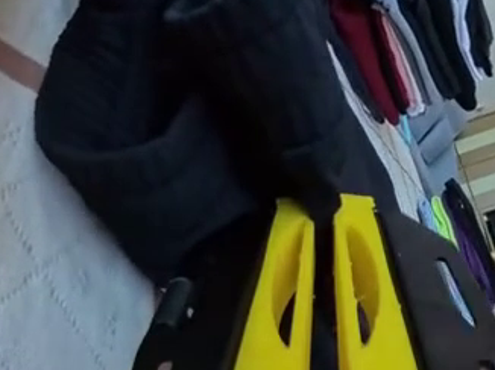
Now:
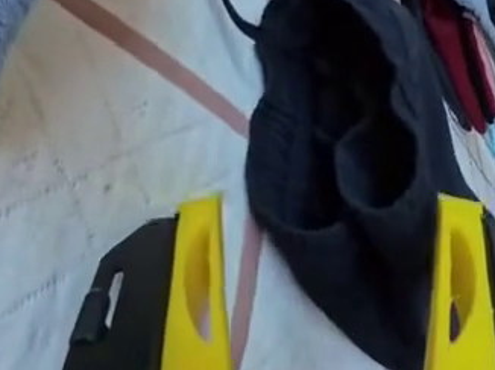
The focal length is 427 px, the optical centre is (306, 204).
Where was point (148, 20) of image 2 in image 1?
[16, 27]
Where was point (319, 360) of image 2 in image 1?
out of view
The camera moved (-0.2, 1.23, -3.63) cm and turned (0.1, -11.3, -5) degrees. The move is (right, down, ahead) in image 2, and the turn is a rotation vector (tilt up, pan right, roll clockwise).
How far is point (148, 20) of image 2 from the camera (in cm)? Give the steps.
In image 1: (16, 27)
Lens distortion: too large to triangulate
Depth ≈ 22.5 cm
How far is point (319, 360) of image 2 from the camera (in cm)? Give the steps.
In image 1: out of view, so can't triangulate
Depth ≈ 33.9 cm
